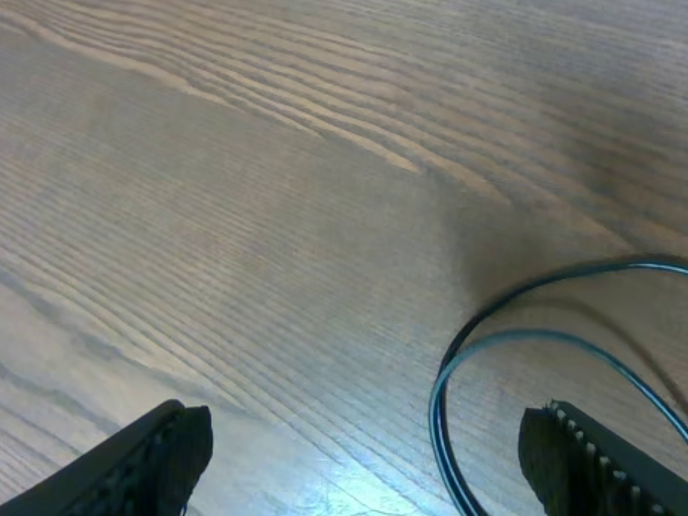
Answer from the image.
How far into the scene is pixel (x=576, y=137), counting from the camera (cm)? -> 29.3 centimetres.
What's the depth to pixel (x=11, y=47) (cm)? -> It's roughly 44.6 centimetres from the lens.
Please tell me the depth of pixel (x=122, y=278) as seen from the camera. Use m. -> That's 0.349 metres.
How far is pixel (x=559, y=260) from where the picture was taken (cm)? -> It's about 27.6 centimetres away.
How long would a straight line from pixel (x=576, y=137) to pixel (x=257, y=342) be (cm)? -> Roughly 23.7 centimetres in a straight line.
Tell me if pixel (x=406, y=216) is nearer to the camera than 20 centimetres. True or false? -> false
